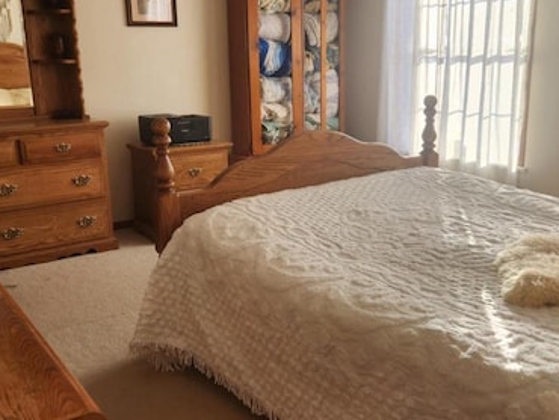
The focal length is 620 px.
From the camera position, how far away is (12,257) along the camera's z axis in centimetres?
358

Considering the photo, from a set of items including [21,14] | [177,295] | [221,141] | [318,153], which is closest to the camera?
[177,295]

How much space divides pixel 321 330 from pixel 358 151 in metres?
1.41

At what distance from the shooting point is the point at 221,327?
81.5 inches

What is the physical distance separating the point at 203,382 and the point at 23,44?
102 inches

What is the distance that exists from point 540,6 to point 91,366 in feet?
10.7

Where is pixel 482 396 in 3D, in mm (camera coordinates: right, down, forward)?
(424, 389, 1293)

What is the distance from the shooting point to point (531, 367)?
1281mm

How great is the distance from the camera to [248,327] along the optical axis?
195 cm

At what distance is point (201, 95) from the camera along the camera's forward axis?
15.0 ft

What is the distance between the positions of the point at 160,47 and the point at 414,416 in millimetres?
3515

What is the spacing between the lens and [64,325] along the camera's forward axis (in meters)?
2.89

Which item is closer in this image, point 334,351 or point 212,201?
point 334,351

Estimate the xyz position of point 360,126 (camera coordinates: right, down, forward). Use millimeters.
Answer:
(682, -709, 5200)

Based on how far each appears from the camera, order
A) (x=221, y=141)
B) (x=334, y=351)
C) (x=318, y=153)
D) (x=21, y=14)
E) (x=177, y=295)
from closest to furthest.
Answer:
(x=334, y=351) < (x=177, y=295) < (x=318, y=153) < (x=21, y=14) < (x=221, y=141)

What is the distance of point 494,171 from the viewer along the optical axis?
4.16 m

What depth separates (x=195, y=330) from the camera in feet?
7.27

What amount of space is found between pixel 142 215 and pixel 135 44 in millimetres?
1177

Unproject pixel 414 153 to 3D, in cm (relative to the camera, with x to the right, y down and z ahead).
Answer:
(103, -43, 468)

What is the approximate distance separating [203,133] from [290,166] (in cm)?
158

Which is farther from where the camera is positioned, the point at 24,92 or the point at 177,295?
the point at 24,92

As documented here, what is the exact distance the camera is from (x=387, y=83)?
4787 mm

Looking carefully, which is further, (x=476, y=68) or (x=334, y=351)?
(x=476, y=68)
